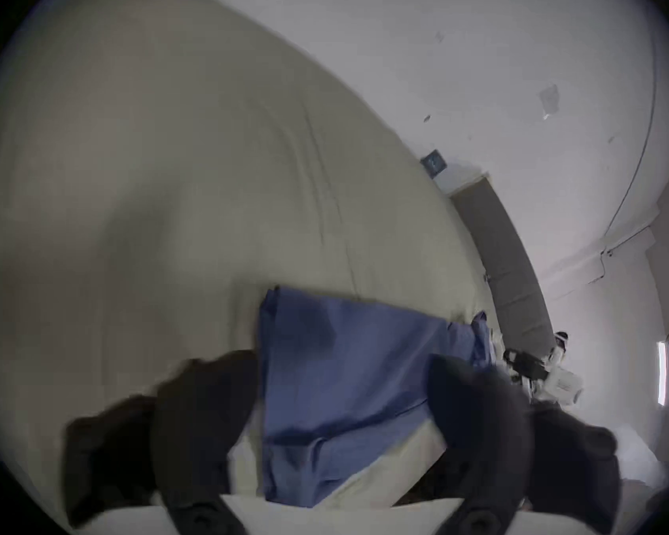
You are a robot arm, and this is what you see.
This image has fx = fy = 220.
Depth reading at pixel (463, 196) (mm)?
Somewhere near 1245 mm.
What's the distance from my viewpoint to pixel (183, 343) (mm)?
Pixel (183, 343) sits about 102 mm away.
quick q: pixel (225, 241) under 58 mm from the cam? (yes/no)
No
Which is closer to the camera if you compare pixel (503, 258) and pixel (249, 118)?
Pixel (249, 118) is nearer.
